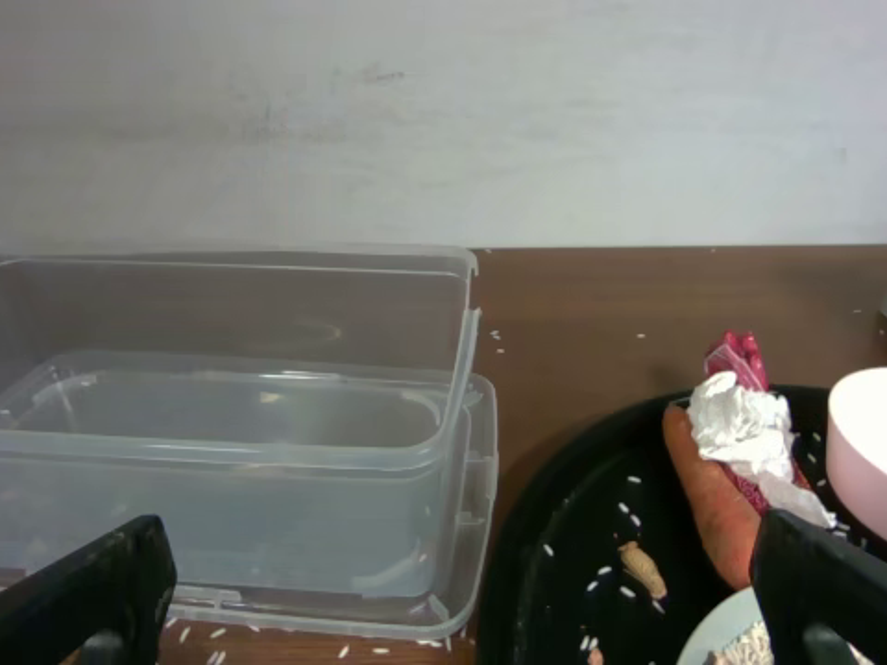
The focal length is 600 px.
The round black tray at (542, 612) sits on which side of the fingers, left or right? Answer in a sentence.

To grasp the round black tray at (542, 612), the jaws have to slide right.

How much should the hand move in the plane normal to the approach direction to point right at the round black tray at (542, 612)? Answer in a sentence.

To line the gripper up with the round black tray at (542, 612) in its own frame, it should move 34 mm to the right and 155 mm down.

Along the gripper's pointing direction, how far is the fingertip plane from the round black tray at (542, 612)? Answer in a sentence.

The gripper's remaining advance to be level with the round black tray at (542, 612) is 113 mm.

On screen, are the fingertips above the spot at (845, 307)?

No.

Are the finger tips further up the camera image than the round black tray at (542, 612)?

Yes.

